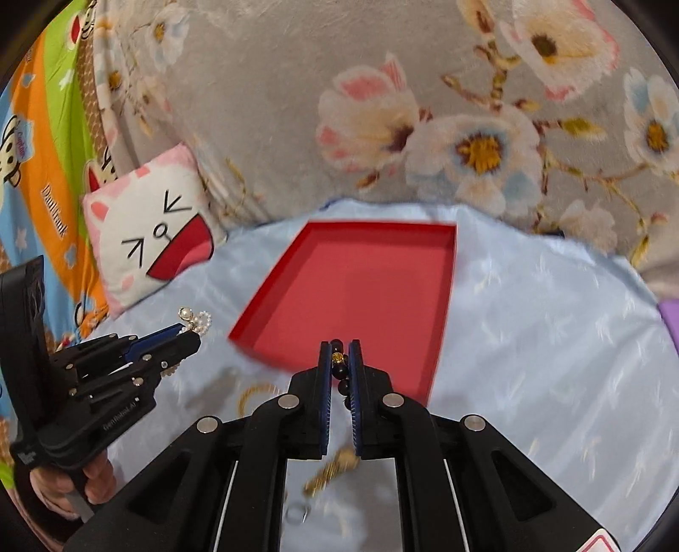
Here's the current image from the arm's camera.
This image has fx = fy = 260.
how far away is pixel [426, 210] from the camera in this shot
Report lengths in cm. 40.4 cm
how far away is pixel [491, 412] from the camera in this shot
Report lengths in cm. 20.9 cm
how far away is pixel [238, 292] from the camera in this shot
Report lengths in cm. 43.5 cm
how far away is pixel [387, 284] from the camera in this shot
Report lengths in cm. 35.6 cm
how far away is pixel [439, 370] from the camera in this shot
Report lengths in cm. 26.1 cm
